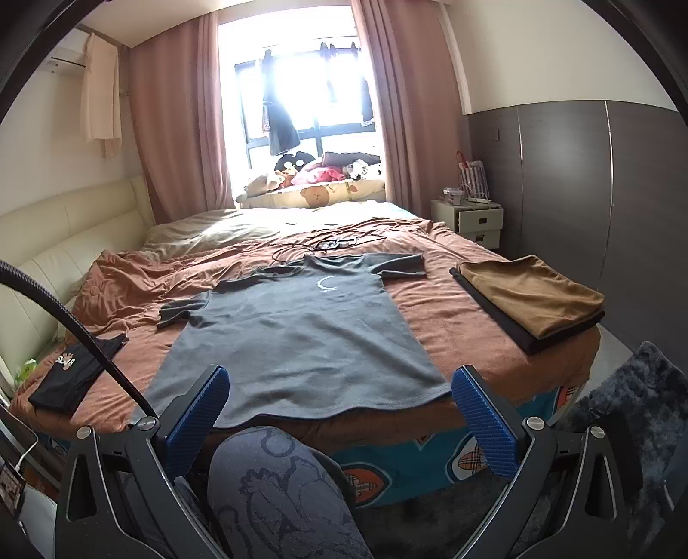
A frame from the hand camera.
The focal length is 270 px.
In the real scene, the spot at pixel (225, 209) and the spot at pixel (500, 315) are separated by 1890 millimeters, point to point.
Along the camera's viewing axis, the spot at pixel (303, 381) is 426 millimeters out.
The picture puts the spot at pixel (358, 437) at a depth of 364 millimeters.
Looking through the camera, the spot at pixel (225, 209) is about 1812 millimeters away.
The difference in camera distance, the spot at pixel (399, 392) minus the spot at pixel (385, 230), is -827 millimeters.
